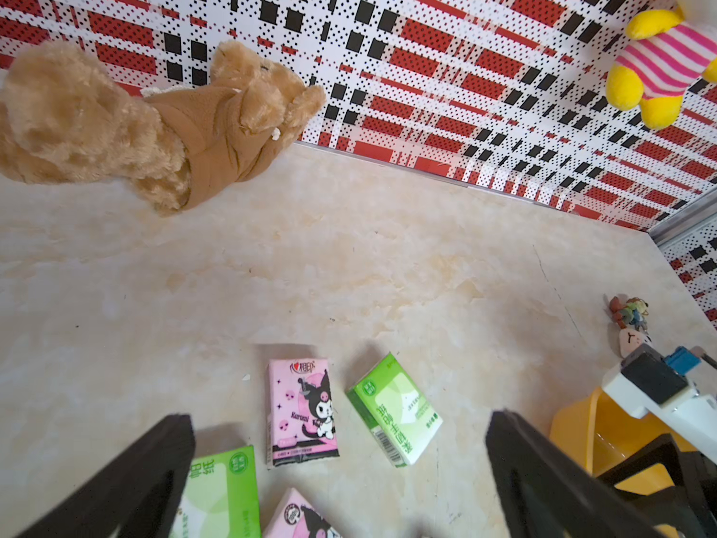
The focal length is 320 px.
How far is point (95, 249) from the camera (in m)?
0.301
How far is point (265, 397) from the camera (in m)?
0.278
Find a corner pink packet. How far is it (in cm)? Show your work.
Location: (301, 419)
Endpoints: (269, 414), (333, 406)
Size in pixels = sqrt((333 - 269)^2 + (414 - 406)^2) = 64 px
Physical size ≈ 5.2 cm
Depth = focal length * physical size / size in pixels = 320 * 5.2 / 64 = 26.0 cm
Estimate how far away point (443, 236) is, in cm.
46.9
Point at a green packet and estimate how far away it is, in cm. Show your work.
Location: (402, 421)
Endpoints: (371, 432), (421, 393)
Size in pixels = sqrt((421 - 371)^2 + (432 - 393)^2) = 63 px
Physical size ≈ 5.5 cm
Depth = focal length * physical size / size in pixels = 320 * 5.5 / 63 = 27.9 cm
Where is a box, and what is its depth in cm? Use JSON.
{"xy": [303, 515], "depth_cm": 22.1}
